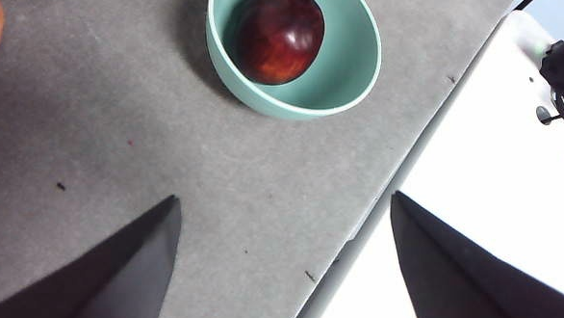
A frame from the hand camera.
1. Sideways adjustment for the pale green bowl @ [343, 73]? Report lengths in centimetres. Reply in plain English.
The sideways correction needed to align the end effector with the pale green bowl is 3.8 cm right.
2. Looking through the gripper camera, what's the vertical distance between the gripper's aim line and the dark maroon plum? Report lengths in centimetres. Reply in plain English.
The gripper-frame vertical offset from the gripper line to the dark maroon plum comes out to 1.8 cm up.
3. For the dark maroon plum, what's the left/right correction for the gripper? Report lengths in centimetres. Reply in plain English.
The horizontal offset in the image from the tool tip to the dark maroon plum is 0.5 cm left.
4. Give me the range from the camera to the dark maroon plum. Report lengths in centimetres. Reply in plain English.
The dark maroon plum has a depth from the camera of 26.5 cm.
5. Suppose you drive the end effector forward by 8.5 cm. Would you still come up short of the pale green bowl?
Yep.
